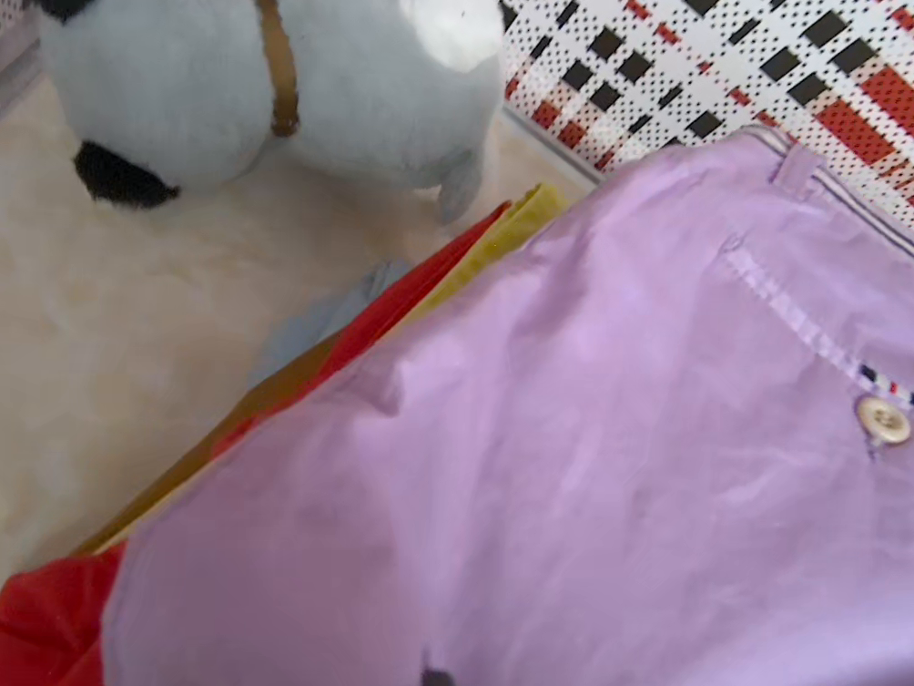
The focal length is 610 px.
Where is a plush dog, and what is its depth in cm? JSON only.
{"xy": [326, 49], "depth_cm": 30.8}
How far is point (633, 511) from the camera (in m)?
0.150
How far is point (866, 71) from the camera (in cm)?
45.1
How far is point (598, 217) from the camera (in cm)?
18.7
